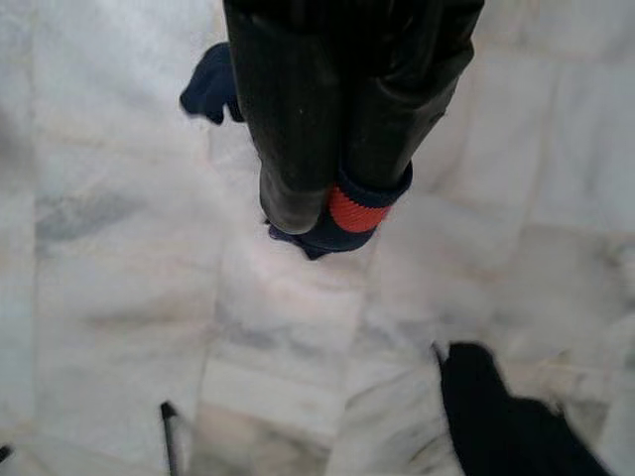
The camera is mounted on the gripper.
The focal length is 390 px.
Q: nearer the camera? the point at (173, 135) or the point at (345, 323)
Reply in plain English.
A: The point at (173, 135), it seems.
Q: distance the point at (173, 135) and the point at (494, 102)
In cm, please. Reply in plain English.
A: Looks like 51.2 cm.
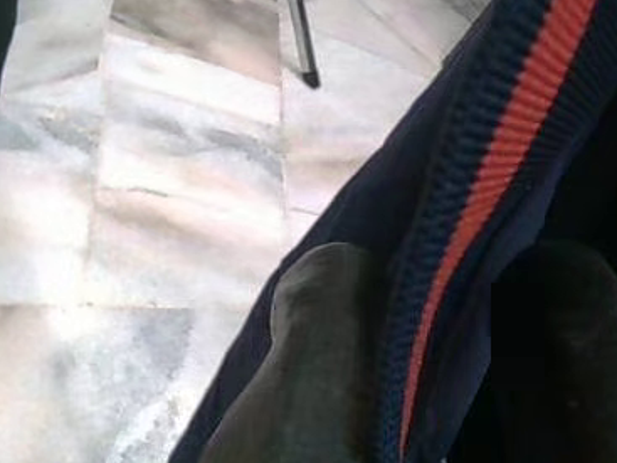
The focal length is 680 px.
Q: nearer the camera? the point at (135, 361) or the point at (281, 83)
Reply in plain English.
A: The point at (135, 361), it seems.
Q: distance the point at (9, 347) and the point at (251, 56)
In cm, please. Reply in plain English.
A: Looks like 67.6 cm.
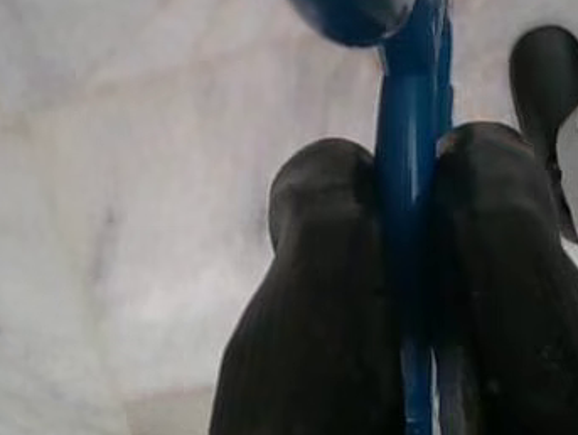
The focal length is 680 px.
Q: distance the point at (16, 120) and the point at (39, 12)
In cm, please. Reply in plain English.
A: Looks like 11.3 cm.
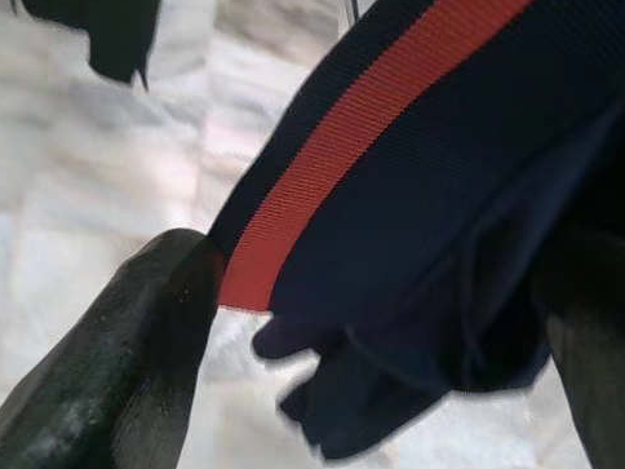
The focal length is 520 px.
Q: distance the red-striped fabric at (440, 124) and the point at (460, 216)
In cm, please. Reply in plain English.
A: Looks like 2.3 cm.
